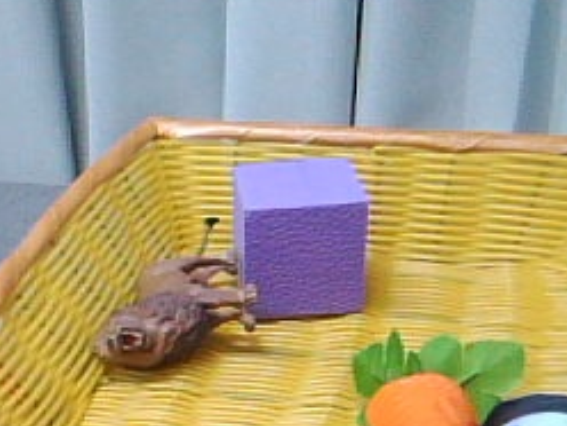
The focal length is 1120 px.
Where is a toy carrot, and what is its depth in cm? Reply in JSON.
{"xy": [430, 395], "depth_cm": 40.6}
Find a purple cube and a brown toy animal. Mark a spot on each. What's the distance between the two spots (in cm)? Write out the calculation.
Purple cube: pixel (302, 216), depth ~ 53.7 cm
Brown toy animal: pixel (177, 312), depth ~ 51.9 cm
Offset across the image ~ 7.7 cm
Depth offset = 53.7 - 51.9 = 1.8 cm
Total distance = sqrt(offset across the image**2 + depth offset**2) = sqrt(7.7**2 + 1.8**2) = 7.9 cm
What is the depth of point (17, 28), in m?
0.77
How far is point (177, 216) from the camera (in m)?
0.63
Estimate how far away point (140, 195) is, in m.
0.61
